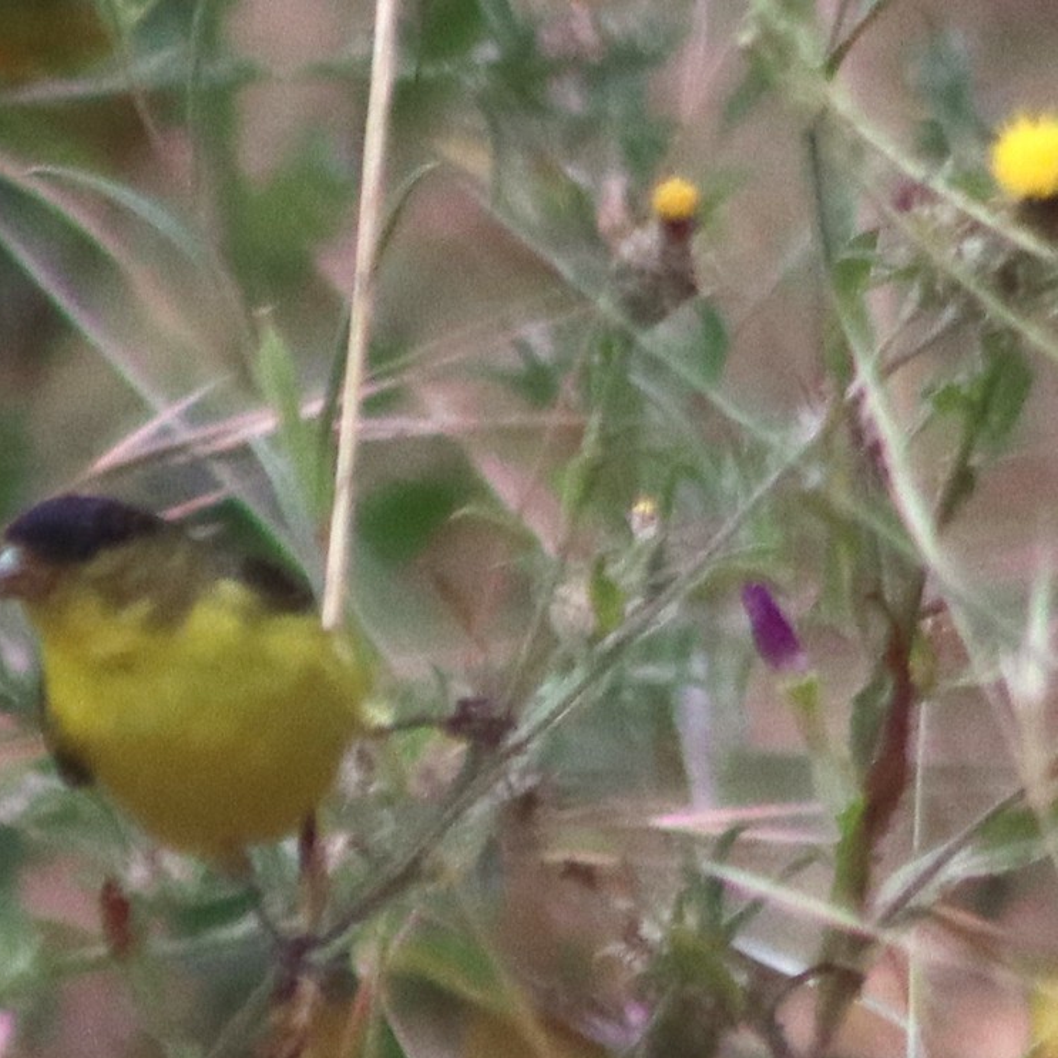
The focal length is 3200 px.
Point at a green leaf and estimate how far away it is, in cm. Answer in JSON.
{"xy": [291, 417], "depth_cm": 44.8}
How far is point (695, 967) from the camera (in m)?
0.44
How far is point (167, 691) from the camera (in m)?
0.55
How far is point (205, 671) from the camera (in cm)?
54.3
